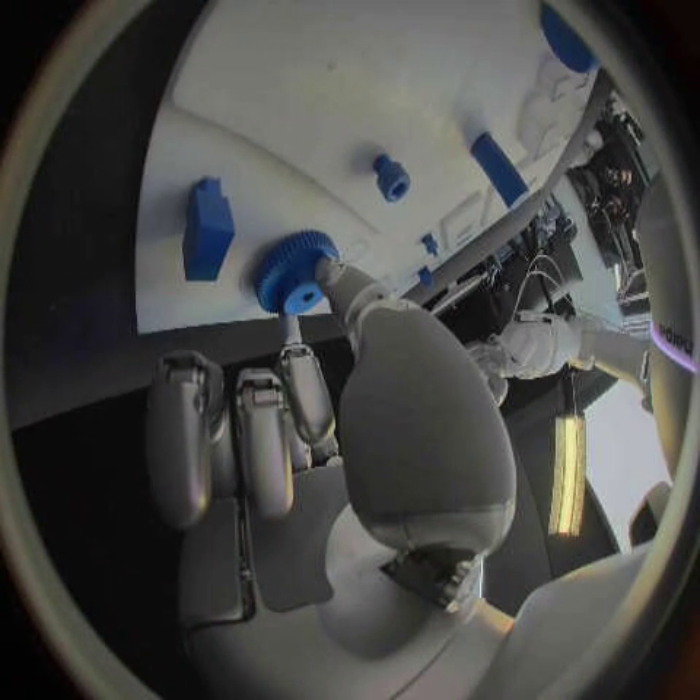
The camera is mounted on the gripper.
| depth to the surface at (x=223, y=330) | 15.2 centimeters |
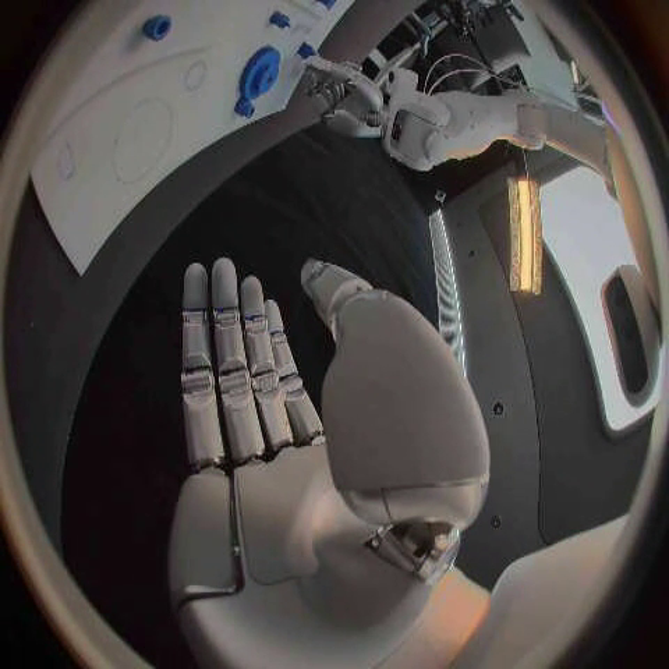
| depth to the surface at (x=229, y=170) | 26.5 centimeters |
